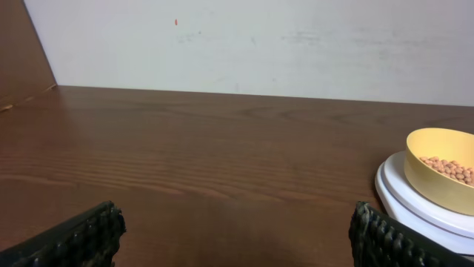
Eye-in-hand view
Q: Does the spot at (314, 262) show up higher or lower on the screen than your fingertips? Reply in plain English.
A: The spot at (314, 262) is lower in the photo.
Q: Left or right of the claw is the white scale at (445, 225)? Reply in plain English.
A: It's right for the white scale.
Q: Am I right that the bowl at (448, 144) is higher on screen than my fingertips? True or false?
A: True.
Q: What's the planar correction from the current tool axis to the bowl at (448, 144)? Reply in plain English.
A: Move the gripper 27.8 cm right and 7.9 cm down.
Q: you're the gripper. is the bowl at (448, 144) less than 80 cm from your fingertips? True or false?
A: true
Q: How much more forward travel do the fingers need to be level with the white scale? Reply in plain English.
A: Looks like 11.2 cm.
